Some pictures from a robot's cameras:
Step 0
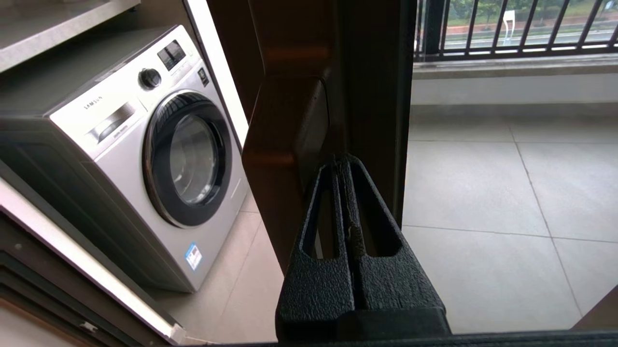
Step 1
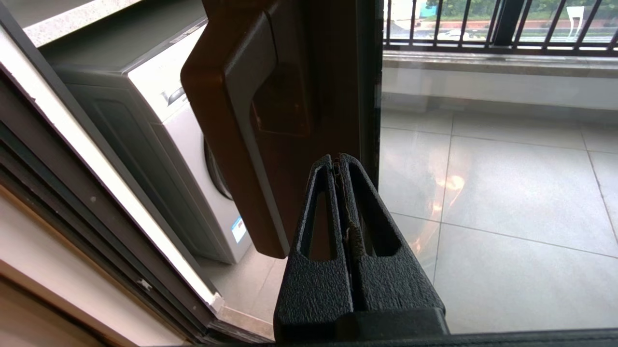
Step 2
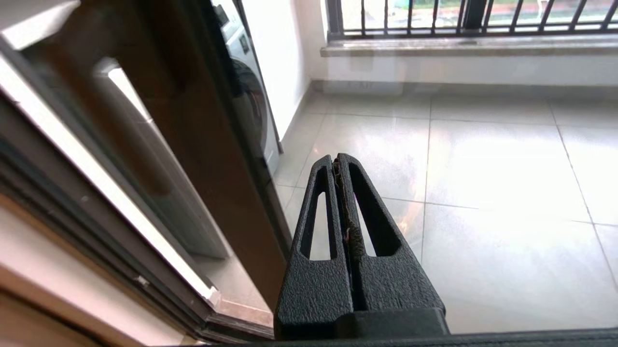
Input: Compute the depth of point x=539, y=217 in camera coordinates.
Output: 3.9 feet
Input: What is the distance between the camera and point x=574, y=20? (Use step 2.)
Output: 4.8 feet
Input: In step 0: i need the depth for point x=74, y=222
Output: 3.3 feet
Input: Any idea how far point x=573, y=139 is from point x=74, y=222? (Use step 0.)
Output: 7.1 feet
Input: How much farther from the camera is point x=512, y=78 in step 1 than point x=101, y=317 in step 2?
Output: 2.6 feet
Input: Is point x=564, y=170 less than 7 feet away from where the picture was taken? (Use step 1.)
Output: Yes
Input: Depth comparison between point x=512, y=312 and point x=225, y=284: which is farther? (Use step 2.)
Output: Point x=225, y=284
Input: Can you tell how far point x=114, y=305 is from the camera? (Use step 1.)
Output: 2.5 feet
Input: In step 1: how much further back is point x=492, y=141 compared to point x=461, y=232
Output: 1.0 feet
